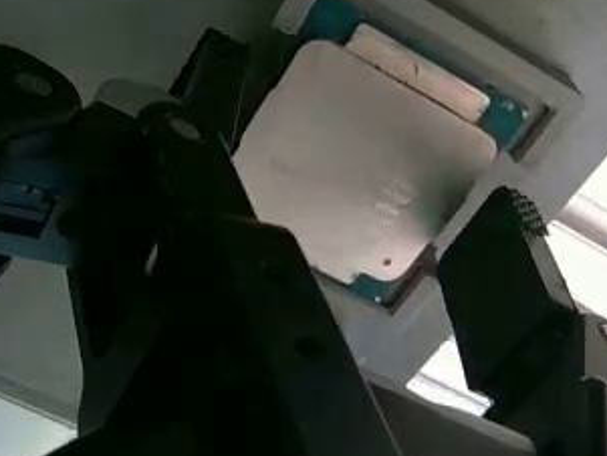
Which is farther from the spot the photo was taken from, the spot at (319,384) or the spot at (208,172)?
the spot at (208,172)

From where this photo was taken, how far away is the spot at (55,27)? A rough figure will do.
15 cm

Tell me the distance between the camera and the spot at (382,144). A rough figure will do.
15 cm

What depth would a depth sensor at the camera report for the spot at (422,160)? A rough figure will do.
15 cm

